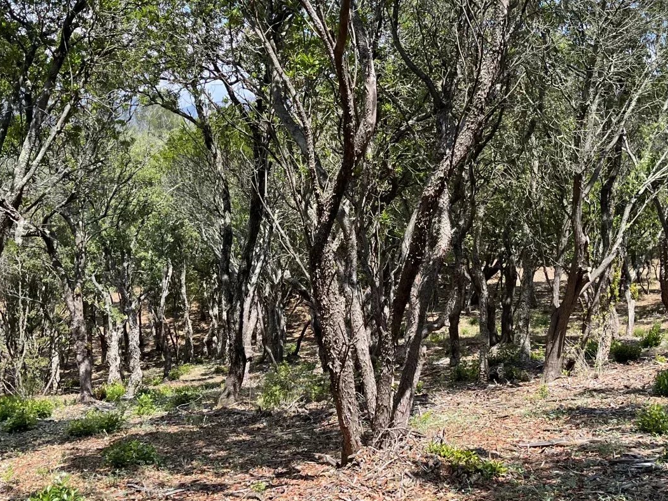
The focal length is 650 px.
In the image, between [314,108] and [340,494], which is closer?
[340,494]

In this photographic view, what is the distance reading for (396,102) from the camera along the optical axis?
9867mm

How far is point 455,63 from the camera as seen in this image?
8662 mm

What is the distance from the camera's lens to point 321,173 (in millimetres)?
8179

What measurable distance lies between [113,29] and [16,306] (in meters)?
20.0

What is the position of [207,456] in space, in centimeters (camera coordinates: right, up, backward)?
(-188, -310, -1028)

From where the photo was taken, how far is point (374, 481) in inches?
301

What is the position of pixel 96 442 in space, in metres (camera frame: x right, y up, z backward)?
(-4.25, -3.45, -12.50)

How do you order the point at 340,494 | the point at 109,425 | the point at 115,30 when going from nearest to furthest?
the point at 340,494, the point at 115,30, the point at 109,425

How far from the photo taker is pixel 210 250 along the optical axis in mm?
25112

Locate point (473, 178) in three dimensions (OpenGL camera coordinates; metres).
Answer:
(2.36, 1.20, -10.67)

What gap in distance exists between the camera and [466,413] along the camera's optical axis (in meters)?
11.3

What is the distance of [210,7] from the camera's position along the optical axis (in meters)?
9.78

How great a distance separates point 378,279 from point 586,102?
513 cm

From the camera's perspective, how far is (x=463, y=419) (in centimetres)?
1074

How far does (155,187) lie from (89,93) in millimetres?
13407

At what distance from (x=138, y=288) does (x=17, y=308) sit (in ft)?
16.5

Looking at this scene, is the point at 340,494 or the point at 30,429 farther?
the point at 30,429

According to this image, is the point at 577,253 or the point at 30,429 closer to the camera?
the point at 577,253

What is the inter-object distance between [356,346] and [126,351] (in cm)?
3520

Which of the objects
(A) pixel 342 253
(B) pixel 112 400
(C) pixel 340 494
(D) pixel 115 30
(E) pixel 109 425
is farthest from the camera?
(B) pixel 112 400

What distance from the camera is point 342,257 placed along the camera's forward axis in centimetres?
906

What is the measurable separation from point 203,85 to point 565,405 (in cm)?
854
